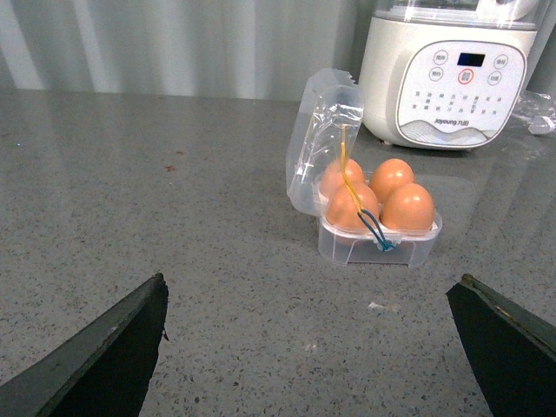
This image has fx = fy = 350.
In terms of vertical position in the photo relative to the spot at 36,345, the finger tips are further up.
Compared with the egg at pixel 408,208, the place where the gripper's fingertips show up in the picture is lower.
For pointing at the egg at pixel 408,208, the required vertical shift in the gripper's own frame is down.
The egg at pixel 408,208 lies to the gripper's right.
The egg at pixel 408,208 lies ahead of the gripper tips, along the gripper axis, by 15.5 cm.
